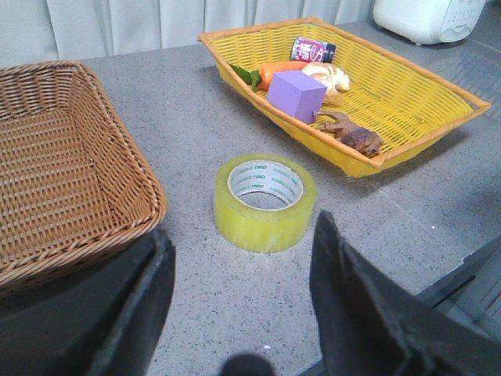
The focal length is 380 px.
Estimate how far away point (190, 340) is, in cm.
32.2
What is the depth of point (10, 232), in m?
0.375
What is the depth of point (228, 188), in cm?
40.0
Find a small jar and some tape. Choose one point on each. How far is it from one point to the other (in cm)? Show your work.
Small jar: pixel (307, 50), depth ~ 70.4 cm
Tape: pixel (256, 229), depth ~ 37.7 cm
Gap across the image ~ 29.3 cm
Depth gap = 70.4 - 37.7 = 32.7 cm
Straight-line distance = sqrt(gap across the image**2 + depth gap**2) = sqrt(29.3**2 + 32.7**2) = 43.9 cm
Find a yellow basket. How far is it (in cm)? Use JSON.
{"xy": [395, 98], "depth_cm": 66.1}
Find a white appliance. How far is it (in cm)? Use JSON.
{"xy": [425, 21], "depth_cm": 87.2}
